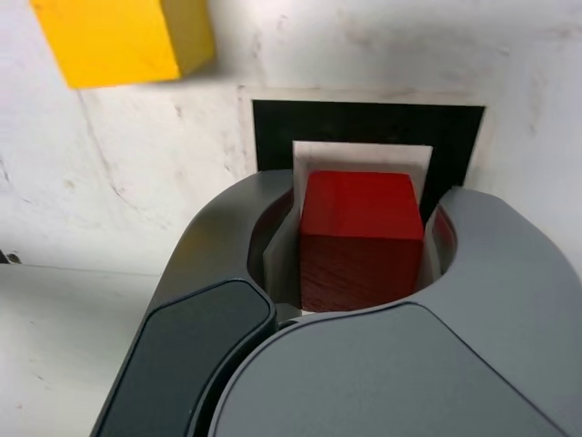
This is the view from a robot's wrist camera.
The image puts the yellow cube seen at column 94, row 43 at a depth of 108 millimetres.
